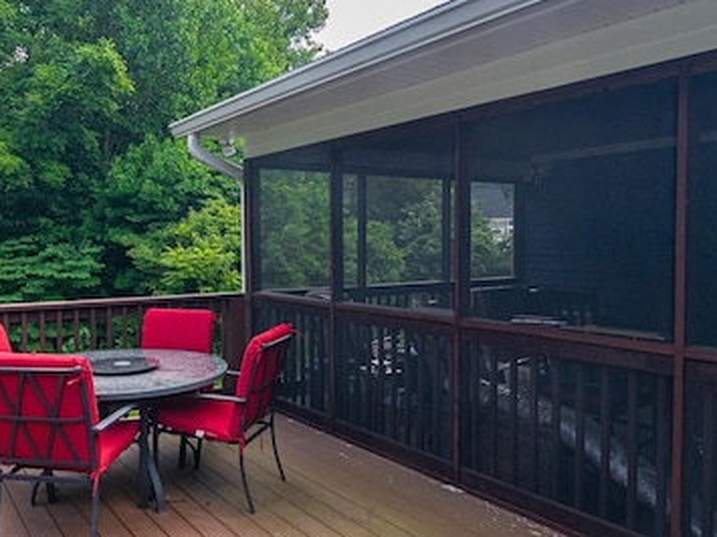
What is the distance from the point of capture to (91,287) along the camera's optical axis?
9.37 metres

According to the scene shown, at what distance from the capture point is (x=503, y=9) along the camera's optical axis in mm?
2559

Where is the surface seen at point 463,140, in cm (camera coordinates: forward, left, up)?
(371, -58, 74)

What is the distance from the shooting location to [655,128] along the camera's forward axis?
323 centimetres

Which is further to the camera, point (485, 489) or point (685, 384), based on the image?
point (485, 489)

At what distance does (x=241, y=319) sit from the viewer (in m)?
5.56

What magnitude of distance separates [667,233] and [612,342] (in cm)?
89

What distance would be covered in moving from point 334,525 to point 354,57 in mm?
2424

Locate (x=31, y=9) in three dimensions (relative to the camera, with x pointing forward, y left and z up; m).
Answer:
(9.95, 5.58, 4.44)

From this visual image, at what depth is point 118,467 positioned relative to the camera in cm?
390

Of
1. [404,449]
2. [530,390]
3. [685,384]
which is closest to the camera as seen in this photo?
[685,384]

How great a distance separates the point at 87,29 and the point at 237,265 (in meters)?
5.04

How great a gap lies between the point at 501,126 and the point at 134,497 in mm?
2948

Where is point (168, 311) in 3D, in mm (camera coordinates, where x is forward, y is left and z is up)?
(4452, 1410, -321)

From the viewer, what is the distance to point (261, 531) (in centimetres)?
306

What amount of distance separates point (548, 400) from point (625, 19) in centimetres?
188

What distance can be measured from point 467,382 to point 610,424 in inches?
31.8

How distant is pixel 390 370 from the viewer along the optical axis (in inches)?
167

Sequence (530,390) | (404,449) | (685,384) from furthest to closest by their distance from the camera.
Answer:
1. (404,449)
2. (530,390)
3. (685,384)

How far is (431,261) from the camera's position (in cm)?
413

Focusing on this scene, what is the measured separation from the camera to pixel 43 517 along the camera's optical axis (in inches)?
121

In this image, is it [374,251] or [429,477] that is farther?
[374,251]

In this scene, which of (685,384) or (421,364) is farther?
(421,364)
